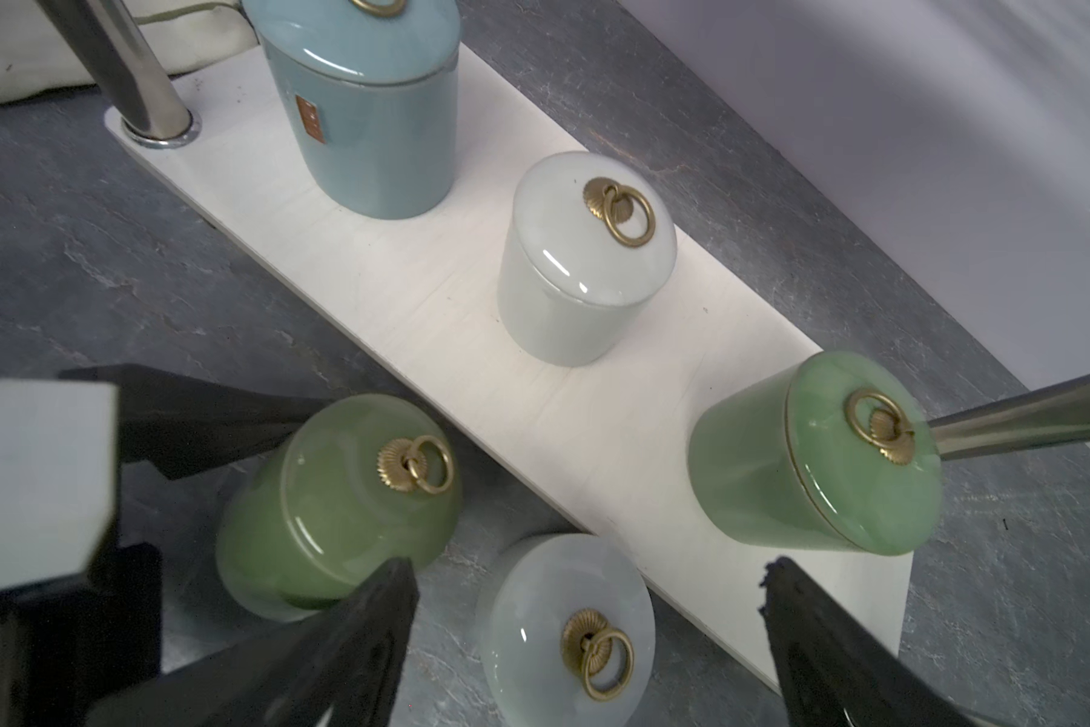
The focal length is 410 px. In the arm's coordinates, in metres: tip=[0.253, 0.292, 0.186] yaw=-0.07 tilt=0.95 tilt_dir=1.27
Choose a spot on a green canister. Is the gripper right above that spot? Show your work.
Green canister: pixel (819, 458)
Spot straight below the gripper: (520, 574)
Error right in the image ≈ 0.101 m
Error up in the image ≈ 0.040 m
Image right, in the arm's axes = (cos(yaw), sin(yaw)) = (cos(-0.07), sin(-0.07)) = (0.998, -0.070)
Image up, in the arm's axes = (-sin(yaw), cos(yaw)) = (0.070, 0.998)
Move = error right × image right + error up × image up = 0.101 × (0.998, -0.070) + 0.040 × (0.070, 0.998) = (0.104, 0.033) m
Target = tip + move = (0.253, 0.292) + (0.104, 0.033) = (0.357, 0.325) m
Distance to move = √(0.104² + 0.033²) = 0.109 m
Lined up (within 0.02 m)? 0.109 ≥ 0.02, so no
